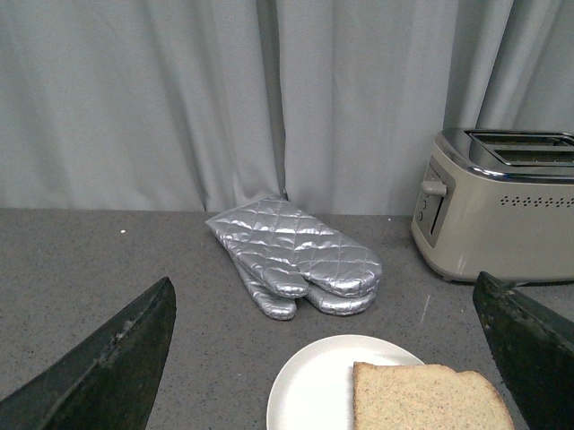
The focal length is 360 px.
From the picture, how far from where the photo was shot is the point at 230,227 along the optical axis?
569 mm

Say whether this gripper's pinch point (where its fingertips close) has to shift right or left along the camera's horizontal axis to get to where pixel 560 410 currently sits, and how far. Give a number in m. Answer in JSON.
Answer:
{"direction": "right", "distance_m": 0.045}

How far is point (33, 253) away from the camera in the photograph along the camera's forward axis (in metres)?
0.558

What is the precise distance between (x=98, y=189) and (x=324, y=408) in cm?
54.4

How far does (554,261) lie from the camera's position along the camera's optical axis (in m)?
0.487

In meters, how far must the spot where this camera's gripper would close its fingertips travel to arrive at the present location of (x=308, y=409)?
0.311

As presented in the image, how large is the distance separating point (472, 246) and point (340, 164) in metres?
0.253

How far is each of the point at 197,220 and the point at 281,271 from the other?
0.245m

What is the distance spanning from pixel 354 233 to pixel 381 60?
28.1 centimetres

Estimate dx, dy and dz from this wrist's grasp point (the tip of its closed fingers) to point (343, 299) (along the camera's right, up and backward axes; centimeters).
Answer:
(6.4, -8.5, -36.4)

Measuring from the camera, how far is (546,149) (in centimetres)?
48.6

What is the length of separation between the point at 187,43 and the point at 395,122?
0.343m

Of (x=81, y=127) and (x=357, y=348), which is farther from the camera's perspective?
(x=81, y=127)

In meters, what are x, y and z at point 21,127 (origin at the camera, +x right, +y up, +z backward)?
(-0.443, 0.155, -0.593)

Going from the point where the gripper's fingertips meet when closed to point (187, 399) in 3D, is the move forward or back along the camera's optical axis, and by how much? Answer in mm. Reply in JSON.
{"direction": "forward", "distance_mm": 264}

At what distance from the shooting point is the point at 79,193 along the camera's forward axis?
66.1 cm

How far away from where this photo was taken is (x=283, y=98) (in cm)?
54.7

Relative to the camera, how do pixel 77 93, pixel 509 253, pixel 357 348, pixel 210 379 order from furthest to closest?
1. pixel 77 93
2. pixel 509 253
3. pixel 357 348
4. pixel 210 379

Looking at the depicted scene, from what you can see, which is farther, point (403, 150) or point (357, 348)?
point (403, 150)

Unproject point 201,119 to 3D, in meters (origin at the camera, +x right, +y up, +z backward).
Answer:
(-0.141, 0.167, -0.592)

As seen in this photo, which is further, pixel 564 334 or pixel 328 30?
pixel 328 30

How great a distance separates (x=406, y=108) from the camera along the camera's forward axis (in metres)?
0.564

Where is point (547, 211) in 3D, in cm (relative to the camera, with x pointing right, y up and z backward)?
(32.2, 1.0, -43.8)

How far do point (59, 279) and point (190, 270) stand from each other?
0.184 meters

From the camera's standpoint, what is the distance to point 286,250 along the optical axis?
21.20 inches

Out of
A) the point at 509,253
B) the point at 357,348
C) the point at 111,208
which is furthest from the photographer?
the point at 111,208

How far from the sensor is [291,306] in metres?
0.457
